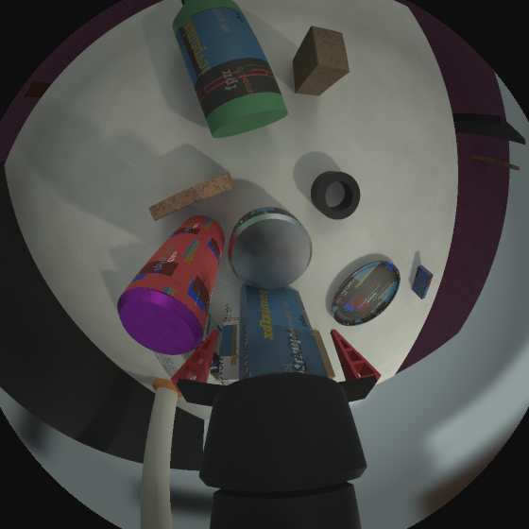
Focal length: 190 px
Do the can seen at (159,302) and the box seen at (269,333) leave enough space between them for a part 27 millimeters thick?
yes
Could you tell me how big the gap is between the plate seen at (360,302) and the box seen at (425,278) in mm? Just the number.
49
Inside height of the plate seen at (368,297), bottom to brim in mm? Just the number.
7
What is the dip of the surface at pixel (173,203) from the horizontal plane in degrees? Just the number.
0
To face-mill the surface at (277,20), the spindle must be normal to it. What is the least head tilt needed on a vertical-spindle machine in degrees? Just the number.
0
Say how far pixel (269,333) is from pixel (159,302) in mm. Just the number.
112
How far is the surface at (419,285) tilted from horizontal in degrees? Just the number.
90
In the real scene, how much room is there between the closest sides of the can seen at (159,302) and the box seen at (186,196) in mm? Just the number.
15
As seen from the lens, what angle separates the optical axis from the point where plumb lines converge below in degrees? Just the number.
30
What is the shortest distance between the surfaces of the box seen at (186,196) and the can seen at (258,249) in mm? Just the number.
32
